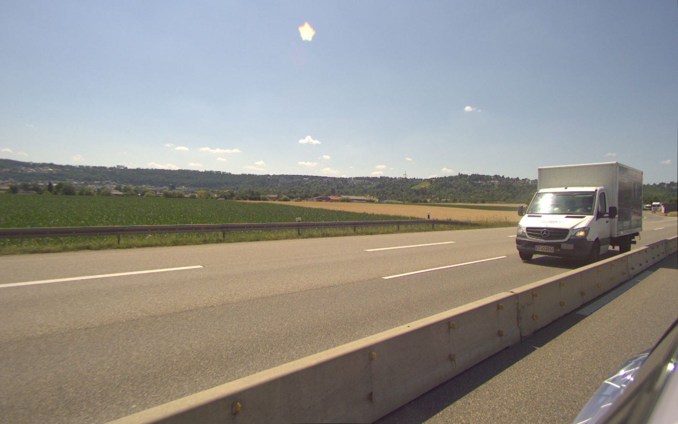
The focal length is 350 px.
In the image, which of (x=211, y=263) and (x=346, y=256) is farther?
(x=346, y=256)

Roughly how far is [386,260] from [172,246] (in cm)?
804

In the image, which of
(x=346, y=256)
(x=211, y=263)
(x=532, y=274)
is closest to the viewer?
(x=532, y=274)

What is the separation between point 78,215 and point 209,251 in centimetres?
3459

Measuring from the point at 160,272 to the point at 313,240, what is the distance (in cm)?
878

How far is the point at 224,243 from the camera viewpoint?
14.2 metres

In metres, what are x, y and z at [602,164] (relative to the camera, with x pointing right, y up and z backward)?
(8.45, 1.33, -11.04)

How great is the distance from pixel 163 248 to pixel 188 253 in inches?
89.0

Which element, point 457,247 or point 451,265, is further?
point 457,247

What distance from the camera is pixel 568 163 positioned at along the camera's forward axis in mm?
11718

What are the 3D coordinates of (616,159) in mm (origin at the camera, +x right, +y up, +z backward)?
(8759, 1458, -10906)

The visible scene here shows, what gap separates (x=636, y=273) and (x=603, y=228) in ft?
7.15

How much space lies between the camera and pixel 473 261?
10.1m

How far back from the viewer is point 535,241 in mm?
10235

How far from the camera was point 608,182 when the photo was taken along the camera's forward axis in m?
10.9

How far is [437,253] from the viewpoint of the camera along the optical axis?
1169 centimetres

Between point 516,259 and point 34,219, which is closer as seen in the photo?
point 516,259

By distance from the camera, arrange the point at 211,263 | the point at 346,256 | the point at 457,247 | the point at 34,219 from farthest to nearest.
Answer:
the point at 34,219 > the point at 457,247 > the point at 346,256 > the point at 211,263

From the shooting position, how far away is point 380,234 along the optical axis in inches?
808

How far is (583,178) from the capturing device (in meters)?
11.4

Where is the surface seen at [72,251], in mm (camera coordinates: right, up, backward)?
(-8494, -1370, -11370)

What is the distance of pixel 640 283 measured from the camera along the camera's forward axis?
7.31m

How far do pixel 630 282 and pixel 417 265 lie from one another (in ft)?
14.6
